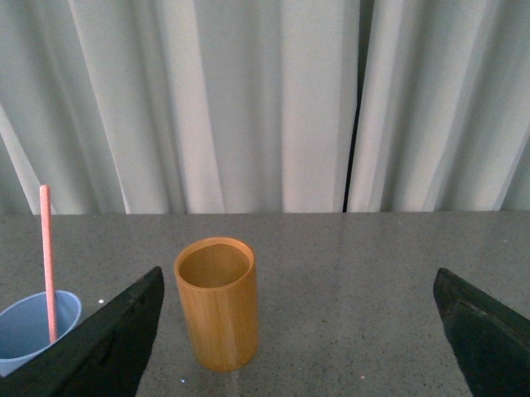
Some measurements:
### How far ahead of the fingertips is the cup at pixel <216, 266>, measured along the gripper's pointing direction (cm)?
Approximately 21.1 cm

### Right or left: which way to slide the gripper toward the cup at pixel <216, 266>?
Left

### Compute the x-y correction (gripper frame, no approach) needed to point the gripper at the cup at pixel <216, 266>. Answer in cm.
Left by 6.4 cm and down by 18.1 cm

